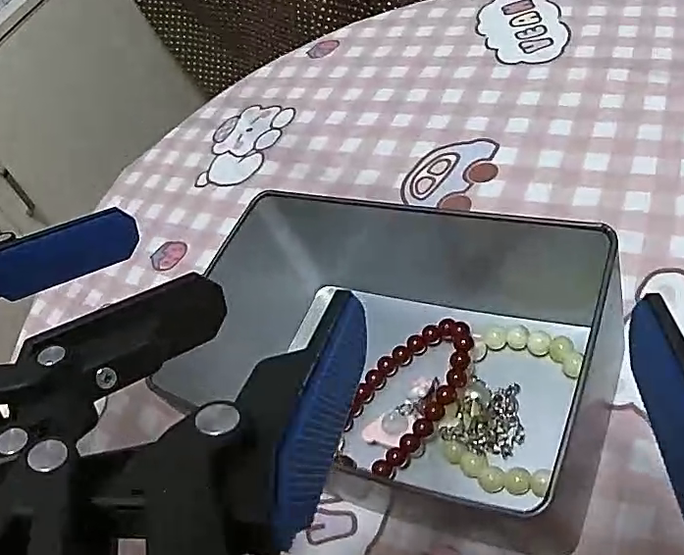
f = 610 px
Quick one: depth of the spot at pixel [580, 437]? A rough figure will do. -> 15 cm
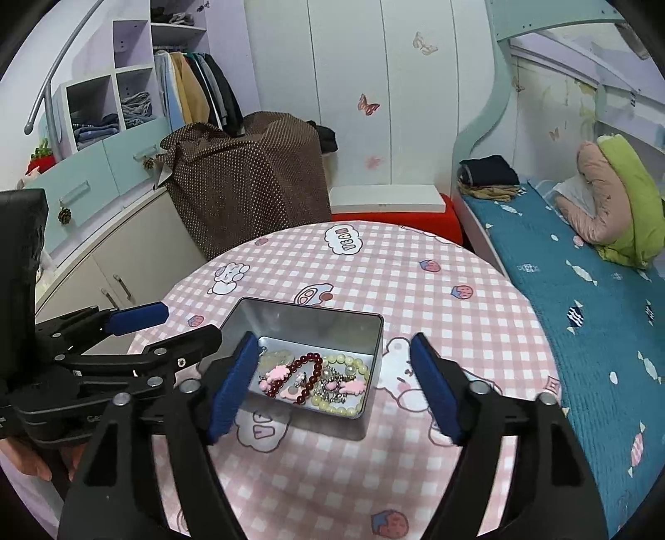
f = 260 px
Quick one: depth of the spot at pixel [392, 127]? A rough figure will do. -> 125 cm
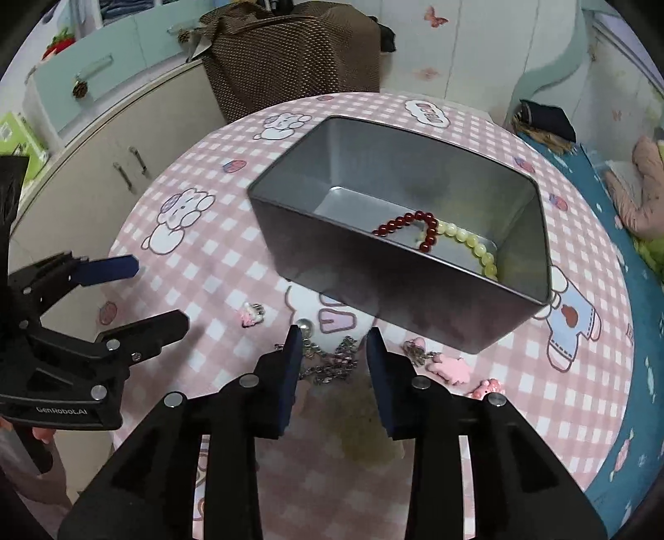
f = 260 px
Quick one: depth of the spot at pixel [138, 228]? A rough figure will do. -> 20 cm
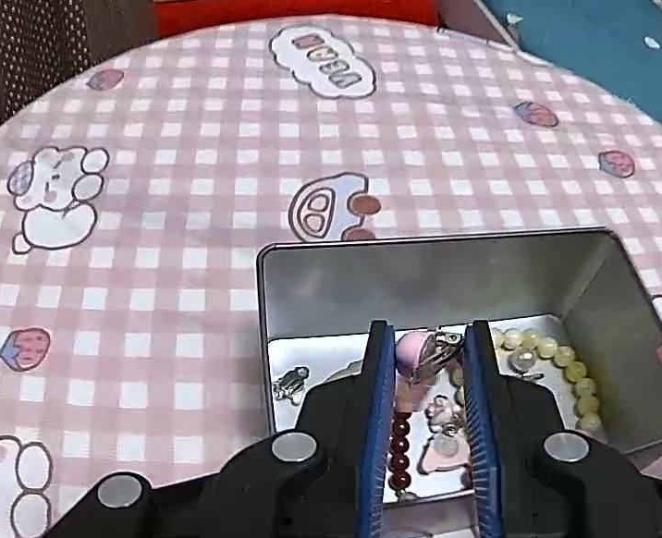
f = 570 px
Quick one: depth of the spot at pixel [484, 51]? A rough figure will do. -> 41 cm
